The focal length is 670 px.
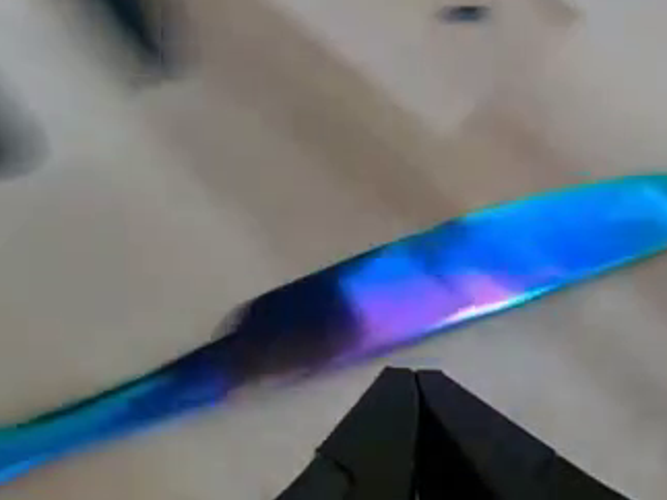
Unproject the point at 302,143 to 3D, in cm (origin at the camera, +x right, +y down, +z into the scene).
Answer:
(-0.7, -2.4, 15.7)

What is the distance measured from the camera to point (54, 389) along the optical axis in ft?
0.49

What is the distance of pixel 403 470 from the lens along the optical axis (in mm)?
69

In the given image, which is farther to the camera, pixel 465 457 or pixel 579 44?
pixel 579 44

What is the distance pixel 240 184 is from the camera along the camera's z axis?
157mm

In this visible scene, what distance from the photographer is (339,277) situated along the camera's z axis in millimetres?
145

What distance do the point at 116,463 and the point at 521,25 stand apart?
0.13m

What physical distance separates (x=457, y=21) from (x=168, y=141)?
74 mm

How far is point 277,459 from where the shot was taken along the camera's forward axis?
13.6 centimetres

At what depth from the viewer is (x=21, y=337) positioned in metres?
0.16

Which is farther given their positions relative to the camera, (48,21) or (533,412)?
(48,21)

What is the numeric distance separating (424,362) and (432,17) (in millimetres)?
82

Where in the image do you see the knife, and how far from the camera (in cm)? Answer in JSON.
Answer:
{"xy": [380, 315], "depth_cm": 14.1}

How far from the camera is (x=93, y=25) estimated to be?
179mm

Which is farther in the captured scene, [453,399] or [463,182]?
[463,182]

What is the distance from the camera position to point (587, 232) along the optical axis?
0.14 meters

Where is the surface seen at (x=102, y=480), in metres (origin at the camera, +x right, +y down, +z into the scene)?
(-0.049, 0.049, 0.142)
